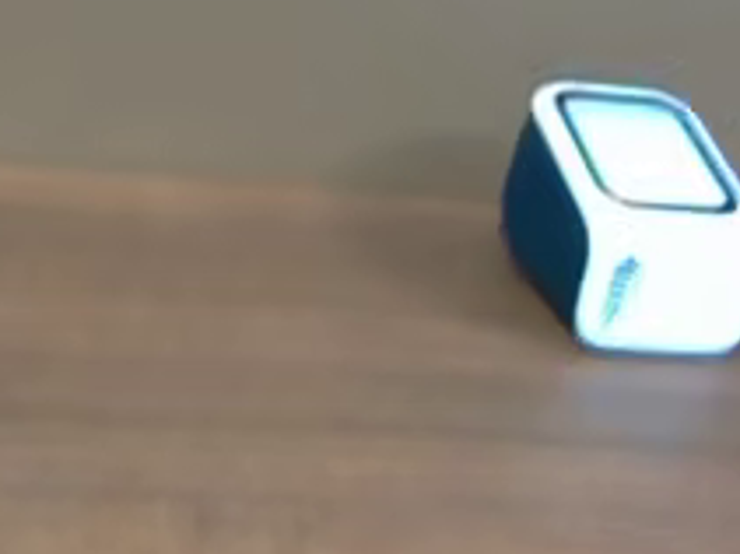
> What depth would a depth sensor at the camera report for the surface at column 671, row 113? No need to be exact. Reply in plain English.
From the look of it, the surface at column 671, row 113 is 611 millimetres from the camera.
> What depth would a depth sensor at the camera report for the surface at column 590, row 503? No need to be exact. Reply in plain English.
From the look of it, the surface at column 590, row 503 is 447 millimetres from the camera.
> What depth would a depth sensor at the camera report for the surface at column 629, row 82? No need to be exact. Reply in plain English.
From the look of it, the surface at column 629, row 82 is 671 millimetres from the camera.
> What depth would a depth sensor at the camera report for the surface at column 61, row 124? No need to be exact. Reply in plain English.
From the look of it, the surface at column 61, row 124 is 590 millimetres from the camera.
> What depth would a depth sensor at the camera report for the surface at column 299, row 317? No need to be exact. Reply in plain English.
From the look of it, the surface at column 299, row 317 is 516 millimetres from the camera.
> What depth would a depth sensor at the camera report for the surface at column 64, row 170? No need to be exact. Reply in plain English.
From the look of it, the surface at column 64, row 170 is 595 millimetres from the camera.
